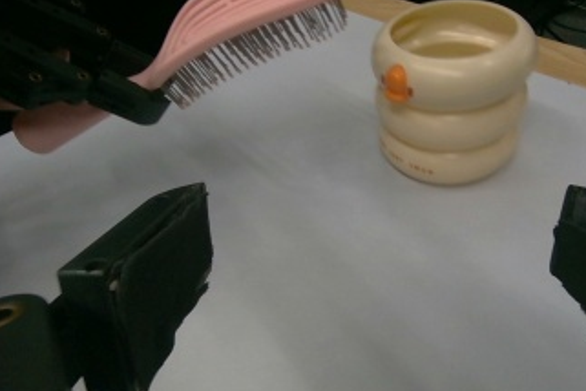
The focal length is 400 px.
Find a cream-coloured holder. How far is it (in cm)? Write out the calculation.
Location: (455, 48)
Opposite edges: (454, 0), (454, 183)
Size in the image = 183 - 0 = 183 px
Actual size ≈ 12.7 cm
Distance = focal length × actual size / size in the image = 400 × 12.7 / 183 = 27.8 cm
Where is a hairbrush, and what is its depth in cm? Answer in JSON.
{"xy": [267, 11], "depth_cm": 19.5}
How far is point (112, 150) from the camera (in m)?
0.38
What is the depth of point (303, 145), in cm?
34.3
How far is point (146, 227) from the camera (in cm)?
6.9
